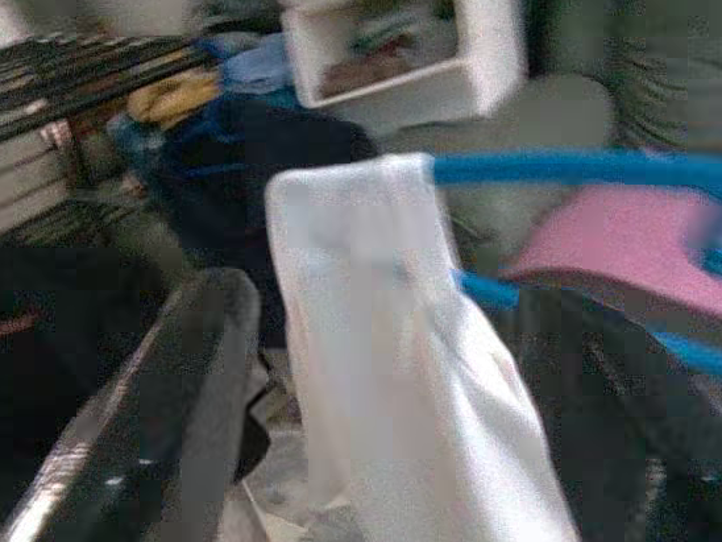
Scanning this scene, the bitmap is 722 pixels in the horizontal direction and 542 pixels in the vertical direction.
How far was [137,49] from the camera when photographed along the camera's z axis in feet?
2.741

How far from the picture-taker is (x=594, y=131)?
0.984 m

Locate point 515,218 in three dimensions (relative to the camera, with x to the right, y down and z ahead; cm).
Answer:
(22.4, -7.7, 78.1)

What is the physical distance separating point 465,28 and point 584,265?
418 mm

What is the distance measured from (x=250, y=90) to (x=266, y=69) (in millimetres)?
57

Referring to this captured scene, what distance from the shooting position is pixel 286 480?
3.392ft

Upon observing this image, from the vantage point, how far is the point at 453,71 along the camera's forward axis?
87.6 cm

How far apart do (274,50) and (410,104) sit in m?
0.332

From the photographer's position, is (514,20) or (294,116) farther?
(514,20)

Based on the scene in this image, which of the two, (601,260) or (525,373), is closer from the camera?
(525,373)

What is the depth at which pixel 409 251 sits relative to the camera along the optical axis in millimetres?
177

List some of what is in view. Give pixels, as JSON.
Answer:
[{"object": "cloth", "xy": [411, 388]}]

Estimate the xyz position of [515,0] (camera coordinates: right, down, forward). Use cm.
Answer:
(31.9, -55.8, 110.3)

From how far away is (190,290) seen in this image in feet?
0.287

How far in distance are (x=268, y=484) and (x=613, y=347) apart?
1.069 metres

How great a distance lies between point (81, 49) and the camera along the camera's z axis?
904 mm

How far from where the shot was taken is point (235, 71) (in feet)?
3.401
